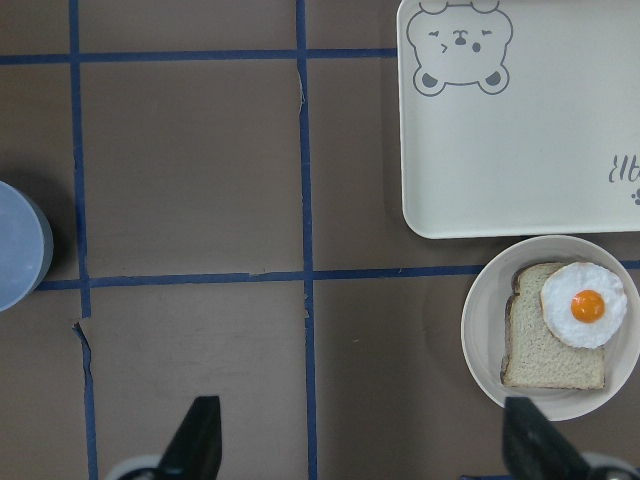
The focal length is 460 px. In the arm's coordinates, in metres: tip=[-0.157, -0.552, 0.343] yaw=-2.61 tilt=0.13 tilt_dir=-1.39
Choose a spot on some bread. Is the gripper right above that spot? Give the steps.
Bread: at (536, 360)
Where the gripper would land: (323, 297)
Offset right in the image ≈ 0.225 m
Offset up in the image ≈ -0.072 m
Image right, in the arm's axes = (cos(yaw), sin(yaw)) = (cos(-2.61), sin(-2.61)) = (-0.862, -0.507)
Image up, in the arm's axes = (-sin(yaw), cos(yaw)) = (0.507, -0.862)
Move = offset right × image right + offset up × image up = 0.225 × (-0.862, -0.507) + (-0.072) × (0.507, -0.862) = (-0.230, -0.052) m
New position = tip + move = (-0.157, -0.552) + (-0.230, -0.052) = (-0.387, -0.604) m
Length of the move = √((-0.230)² + (-0.052)²) = 0.236 m
Lined up (within 0.02 m)? 0.236 ≥ 0.02, so no
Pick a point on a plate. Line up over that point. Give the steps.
Plate: at (483, 312)
Where the gripper would land: (323, 297)
Offset right in the image ≈ 0.174 m
Offset up in the image ≈ -0.021 m
Image right, in the arm's axes = (cos(yaw), sin(yaw)) = (cos(-2.61), sin(-2.61)) = (-0.862, -0.507)
Image up, in the arm's axes = (-sin(yaw), cos(yaw)) = (0.507, -0.862)
Move = offset right × image right + offset up × image up = 0.174 × (-0.862, -0.507) + (-0.021) × (0.507, -0.862) = (-0.161, -0.070) m
New position = tip + move = (-0.157, -0.552) + (-0.161, -0.070) = (-0.318, -0.622) m
Length of the move = √((-0.161)² + (-0.070)²) = 0.176 m
Already lined up (within 0.02 m)? 0.176 ≥ 0.02, so no
